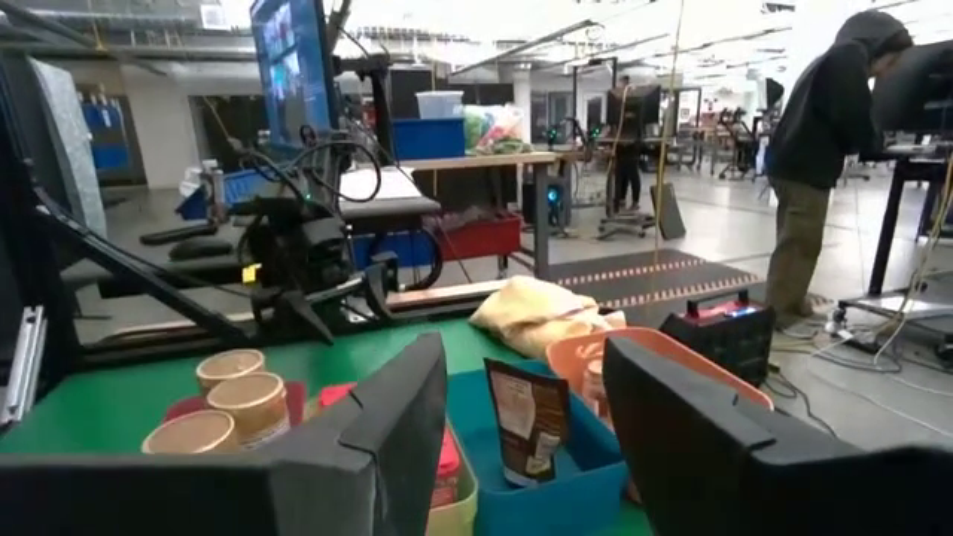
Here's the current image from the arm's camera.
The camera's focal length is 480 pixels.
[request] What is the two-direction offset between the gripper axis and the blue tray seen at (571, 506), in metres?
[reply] Right: 0.057 m, then down: 0.242 m
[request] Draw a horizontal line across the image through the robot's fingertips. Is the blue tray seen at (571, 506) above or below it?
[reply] Below
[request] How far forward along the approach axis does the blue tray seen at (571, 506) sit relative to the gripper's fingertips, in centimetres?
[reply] 18.5 cm
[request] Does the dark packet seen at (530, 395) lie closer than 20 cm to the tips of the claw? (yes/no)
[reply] No
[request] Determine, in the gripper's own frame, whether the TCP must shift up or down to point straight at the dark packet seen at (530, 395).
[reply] Down
